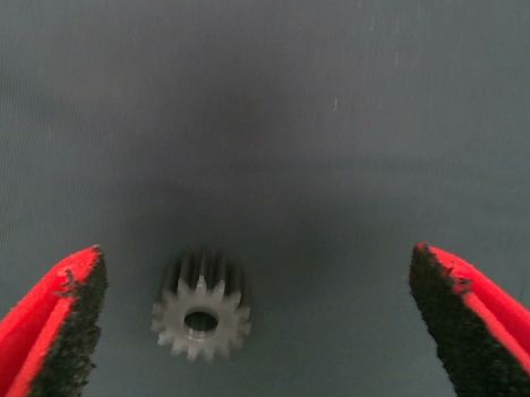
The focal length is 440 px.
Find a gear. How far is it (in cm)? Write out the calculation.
Position in the image: (201, 312)
Edge pixels: (201, 253), (201, 354)
Span in the image = 354 - 253 = 101 px
Real span ≈ 4.3 cm
Distance = focal length · real span / span in the image = 440 · 4.3 / 101 = 18.7 cm
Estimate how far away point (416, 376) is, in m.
0.218
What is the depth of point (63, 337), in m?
0.071
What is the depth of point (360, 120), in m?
0.168
